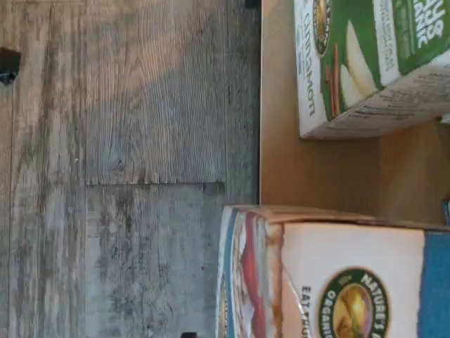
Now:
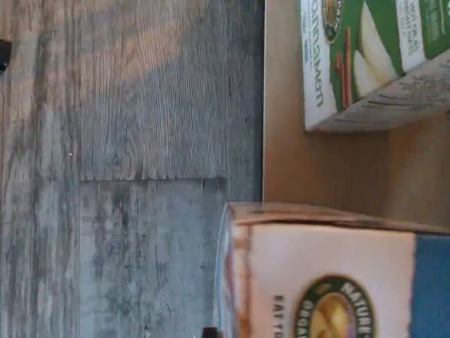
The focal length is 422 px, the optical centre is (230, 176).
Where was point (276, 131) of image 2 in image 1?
[272, 137]
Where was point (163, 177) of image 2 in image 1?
[165, 181]
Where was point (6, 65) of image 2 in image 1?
[15, 74]
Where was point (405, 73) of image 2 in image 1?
[383, 87]
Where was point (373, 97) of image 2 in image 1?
[358, 107]
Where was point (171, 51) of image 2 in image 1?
[173, 60]
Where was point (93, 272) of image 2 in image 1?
[97, 273]
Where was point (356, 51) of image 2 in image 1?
[342, 65]
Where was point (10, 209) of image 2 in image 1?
[18, 212]
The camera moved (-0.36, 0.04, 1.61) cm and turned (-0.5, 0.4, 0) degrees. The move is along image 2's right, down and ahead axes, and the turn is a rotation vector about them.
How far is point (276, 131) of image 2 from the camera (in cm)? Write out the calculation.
Same point in image 1: (272, 137)
Lens distortion: small
Corrected for the turn = (272, 137) rotated by (0.5, -0.4, 0) degrees = (269, 133)
Shift in x = 269 - 276 = -7 px, too small to triangulate
Depth by eye ~ 31.6 cm
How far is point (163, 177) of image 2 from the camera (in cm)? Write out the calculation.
Same point in image 1: (165, 181)
Lens distortion: small
Corrected for the turn = (165, 181) rotated by (0.5, -0.4, 0) degrees = (162, 177)
Shift in x = 162 - 163 = -1 px, too small to triangulate
Depth by eye ~ 38.9 cm
